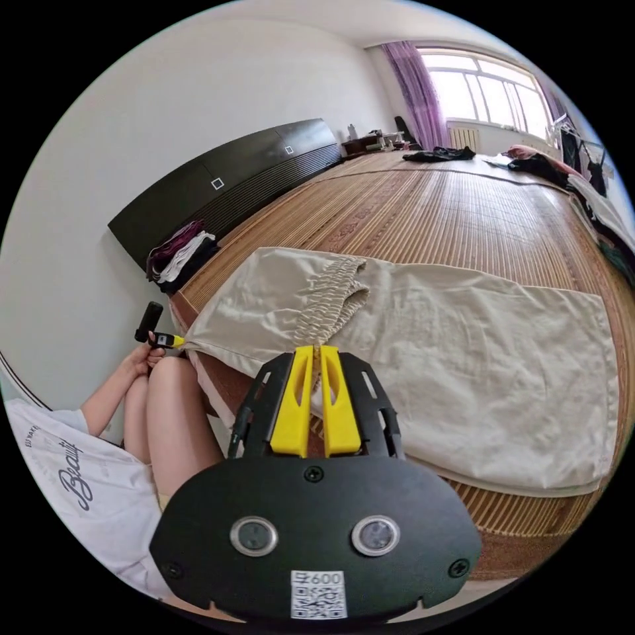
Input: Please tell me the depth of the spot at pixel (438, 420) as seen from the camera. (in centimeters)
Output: Approx. 25.3 centimeters
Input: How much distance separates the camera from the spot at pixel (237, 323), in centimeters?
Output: Approx. 59.5 centimeters
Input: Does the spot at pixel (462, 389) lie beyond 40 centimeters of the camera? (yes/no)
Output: No
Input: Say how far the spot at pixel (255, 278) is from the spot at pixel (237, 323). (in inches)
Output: Approx. 9.5 inches
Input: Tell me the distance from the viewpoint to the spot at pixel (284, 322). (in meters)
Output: Approx. 0.497 meters
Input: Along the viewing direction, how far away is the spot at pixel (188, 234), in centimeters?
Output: Approx. 131.7 centimeters
